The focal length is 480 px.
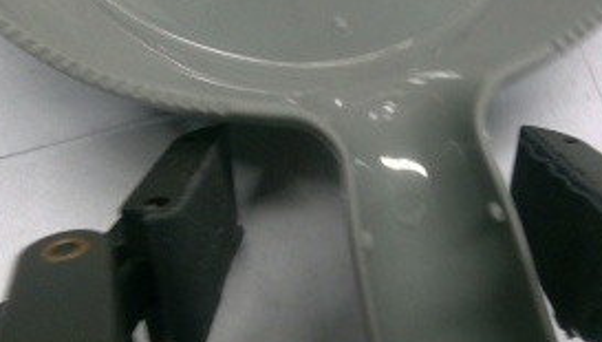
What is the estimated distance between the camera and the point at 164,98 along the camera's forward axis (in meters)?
0.09

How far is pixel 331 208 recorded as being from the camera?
109 millimetres

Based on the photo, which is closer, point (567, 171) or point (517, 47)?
point (567, 171)

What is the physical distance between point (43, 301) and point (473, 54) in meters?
0.10

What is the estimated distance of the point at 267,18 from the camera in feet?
0.37

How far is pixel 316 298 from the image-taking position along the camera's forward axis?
0.10 meters

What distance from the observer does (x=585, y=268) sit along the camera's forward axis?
7.3 centimetres

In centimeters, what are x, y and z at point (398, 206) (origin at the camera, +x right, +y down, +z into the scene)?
(1.9, 0.7, 9.1)

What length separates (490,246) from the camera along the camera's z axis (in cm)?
8.3

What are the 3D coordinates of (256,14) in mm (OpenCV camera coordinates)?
(-10, -36, 114)

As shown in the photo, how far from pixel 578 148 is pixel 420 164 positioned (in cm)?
3.1

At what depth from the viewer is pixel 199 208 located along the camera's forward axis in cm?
8.0

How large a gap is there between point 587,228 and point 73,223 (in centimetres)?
10.4

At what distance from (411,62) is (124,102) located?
6.7 centimetres

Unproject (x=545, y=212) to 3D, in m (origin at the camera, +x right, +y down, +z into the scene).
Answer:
(0.045, 0.008, 0.085)

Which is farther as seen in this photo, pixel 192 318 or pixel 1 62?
pixel 1 62

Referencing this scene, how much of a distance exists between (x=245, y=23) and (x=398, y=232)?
0.06 metres

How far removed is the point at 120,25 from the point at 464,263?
91mm

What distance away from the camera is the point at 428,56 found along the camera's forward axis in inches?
4.41

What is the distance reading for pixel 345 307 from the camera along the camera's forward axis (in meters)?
0.10

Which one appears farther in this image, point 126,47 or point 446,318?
point 126,47
